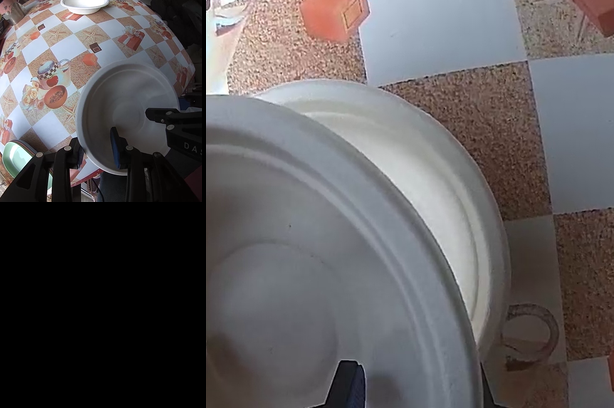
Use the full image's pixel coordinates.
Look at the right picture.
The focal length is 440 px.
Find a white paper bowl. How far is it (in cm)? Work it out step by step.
Pixel: (442, 195)
Edge pixels: (328, 81), (508, 296)
Size in the image = sqrt((508 - 328)^2 + (296 - 81)^2) = 280 px
Real size: about 8.8 cm
Distance = focal length * real size / size in the image = 440 * 8.8 / 280 = 13.8 cm
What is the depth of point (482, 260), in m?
0.128
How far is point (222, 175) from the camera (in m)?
0.107
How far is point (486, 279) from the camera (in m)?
0.129
